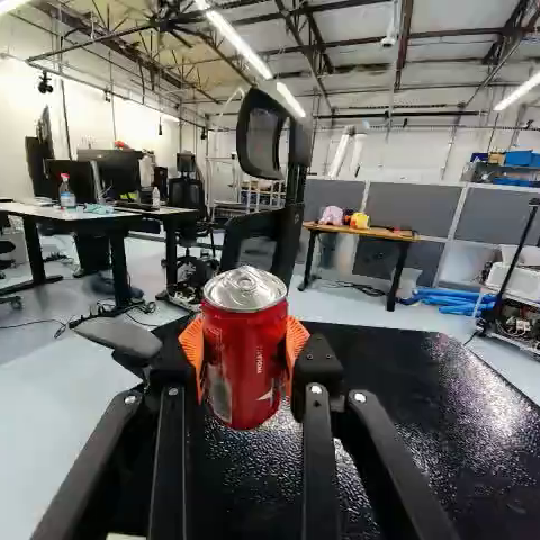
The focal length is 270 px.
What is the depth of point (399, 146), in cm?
653.2
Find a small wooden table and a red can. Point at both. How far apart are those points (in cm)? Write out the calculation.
Small wooden table: pixel (354, 232), depth ≈ 246.5 cm
Red can: pixel (245, 365), depth ≈ 16.4 cm
Gap across the image ≈ 114.7 cm
Depth gap = 246.5 - 16.4 = 230.1 cm
Total distance = √(gap across the image² + depth gap²) = √(114.7² + 230.1²) = 257.1 cm
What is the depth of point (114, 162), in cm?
208.7
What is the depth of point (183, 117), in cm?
725.0
